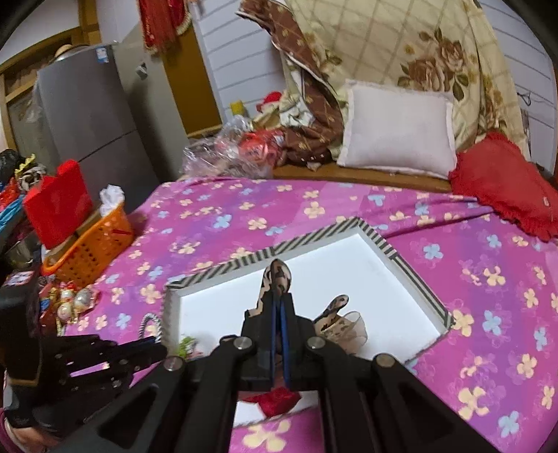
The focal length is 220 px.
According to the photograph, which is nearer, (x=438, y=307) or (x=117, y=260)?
(x=438, y=307)

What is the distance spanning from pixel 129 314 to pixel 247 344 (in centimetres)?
37.4

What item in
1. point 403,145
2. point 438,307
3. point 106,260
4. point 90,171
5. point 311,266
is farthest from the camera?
point 90,171

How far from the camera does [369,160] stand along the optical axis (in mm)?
642

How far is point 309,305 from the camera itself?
10.66 inches

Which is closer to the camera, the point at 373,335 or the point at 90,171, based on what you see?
the point at 373,335

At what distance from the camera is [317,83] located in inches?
26.28

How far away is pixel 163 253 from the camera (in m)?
0.45

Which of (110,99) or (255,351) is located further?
(110,99)

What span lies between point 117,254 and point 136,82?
154.7cm

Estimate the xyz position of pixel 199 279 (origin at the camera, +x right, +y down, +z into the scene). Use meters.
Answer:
(-0.123, 0.081, 0.319)

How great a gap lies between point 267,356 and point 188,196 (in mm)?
701

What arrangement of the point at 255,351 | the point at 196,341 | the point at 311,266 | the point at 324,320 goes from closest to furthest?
the point at 255,351
the point at 324,320
the point at 196,341
the point at 311,266

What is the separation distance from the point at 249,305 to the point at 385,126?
0.67 m

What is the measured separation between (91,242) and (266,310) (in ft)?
1.88

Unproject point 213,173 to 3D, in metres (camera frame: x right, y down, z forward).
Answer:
(-0.238, -0.196, 0.777)

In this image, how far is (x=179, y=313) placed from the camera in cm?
29.8

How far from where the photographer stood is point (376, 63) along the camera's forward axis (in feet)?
1.94

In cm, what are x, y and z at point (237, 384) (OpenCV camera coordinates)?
(-1.4, 5.3, 6.0)

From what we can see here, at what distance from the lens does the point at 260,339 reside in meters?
0.08

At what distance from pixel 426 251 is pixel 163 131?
1.73 meters

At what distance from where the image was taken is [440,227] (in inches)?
12.99

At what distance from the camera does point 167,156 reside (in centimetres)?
154.3
